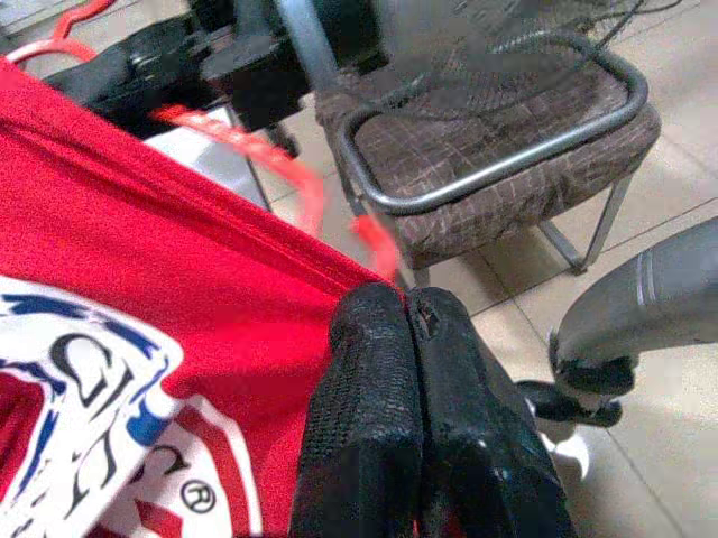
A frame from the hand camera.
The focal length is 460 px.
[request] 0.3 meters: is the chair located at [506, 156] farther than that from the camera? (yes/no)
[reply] Yes
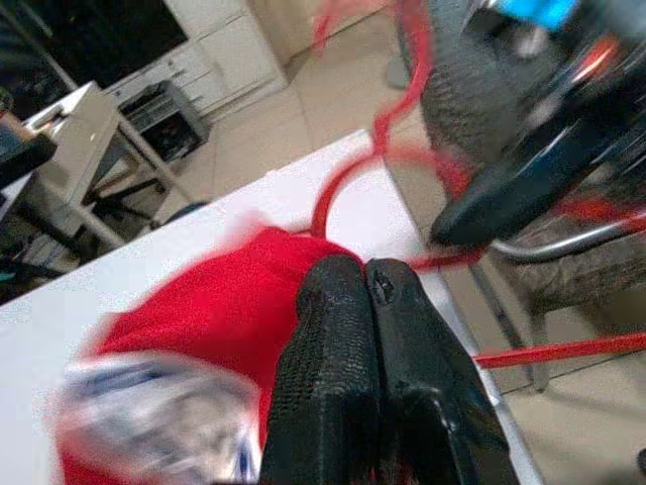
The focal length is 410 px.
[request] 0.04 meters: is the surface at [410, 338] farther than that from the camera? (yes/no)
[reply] Yes
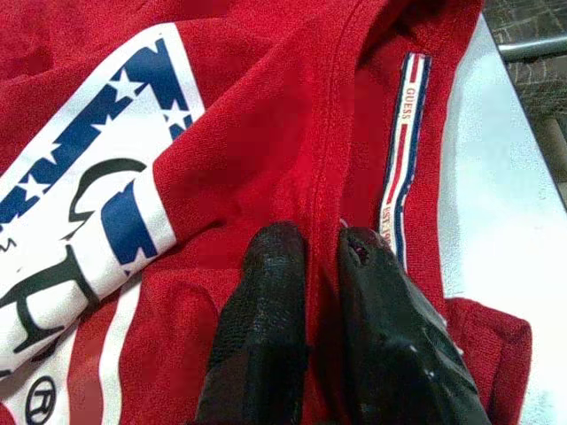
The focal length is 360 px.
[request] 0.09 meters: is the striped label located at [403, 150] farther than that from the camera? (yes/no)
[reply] Yes
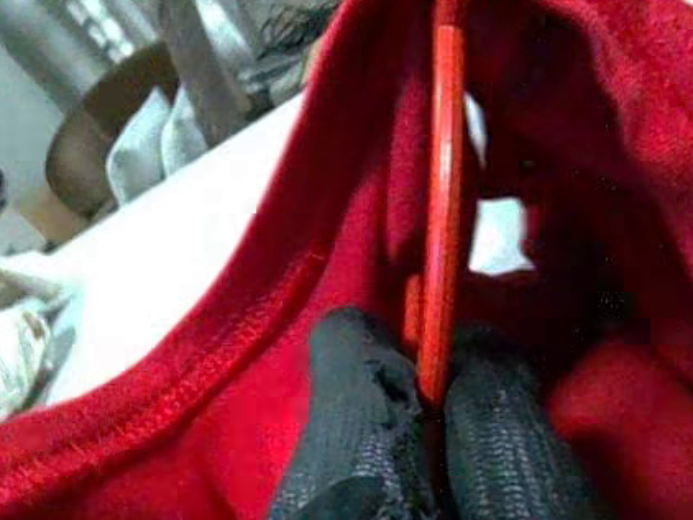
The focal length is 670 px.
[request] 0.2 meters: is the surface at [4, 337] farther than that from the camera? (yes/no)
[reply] Yes
